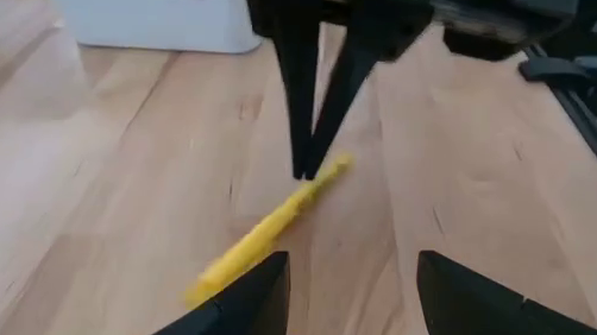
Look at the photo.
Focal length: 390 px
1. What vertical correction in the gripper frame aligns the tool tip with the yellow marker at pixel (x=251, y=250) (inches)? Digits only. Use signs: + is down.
1.4
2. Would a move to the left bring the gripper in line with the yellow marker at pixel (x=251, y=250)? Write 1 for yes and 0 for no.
1
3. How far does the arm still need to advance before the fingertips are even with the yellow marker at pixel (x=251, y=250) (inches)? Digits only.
3.4
